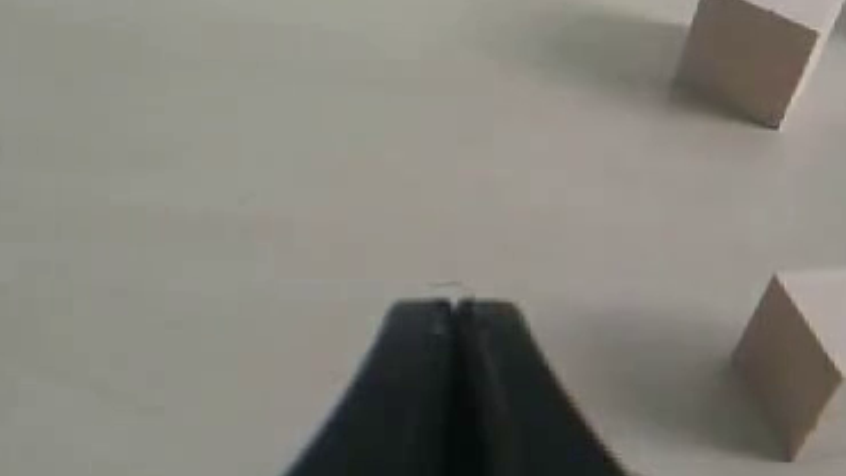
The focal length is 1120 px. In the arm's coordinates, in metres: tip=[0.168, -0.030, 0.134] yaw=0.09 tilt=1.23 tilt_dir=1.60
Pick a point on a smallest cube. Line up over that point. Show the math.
Smallest cube: at (844, 355)
Spot straight below the gripper: below the picture
Offset right in the picture: about 0.132 m
Offset up in the picture: about 0.118 m
Picture right, in the arm's axes = (cos(yaw), sin(yaw)) = (cos(0.09), sin(0.09)) = (0.996, 0.090)
Picture up, in the arm's axes = (-sin(yaw), cos(yaw)) = (-0.090, 0.996)
Move = offset right * picture right + offset up * picture up = 0.132 * (0.996, 0.090) + 0.118 * (-0.090, 0.996) = (0.121, 0.129) m
Goal = tip + move = (0.168, -0.030) + (0.121, 0.129) = (0.289, 0.099) m
Distance to move = sqrt(0.121^2 + 0.129^2) = 0.177 m
Lined up already (within 0.02 m)? 0.177 >= 0.02, so no
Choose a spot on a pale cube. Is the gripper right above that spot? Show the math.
Pale cube: at (767, 28)
Spot straight below the gripper: below the picture
Offset right in the picture: about 0.147 m
Offset up in the picture: about 0.276 m
Picture right, in the arm's axes = (cos(yaw), sin(yaw)) = (cos(0.09), sin(0.09)) = (0.996, 0.090)
Picture up, in the arm's axes = (-sin(yaw), cos(yaw)) = (-0.090, 0.996)
Move = offset right * picture right + offset up * picture up = 0.147 * (0.996, 0.090) + 0.276 * (-0.090, 0.996) = (0.122, 0.288) m
Goal = tip + move = (0.168, -0.030) + (0.122, 0.288) = (0.290, 0.258) m
Distance to move = sqrt(0.122^2 + 0.288^2) = 0.313 m
Lined up (within 0.02 m)? 0.313 >= 0.02, so no
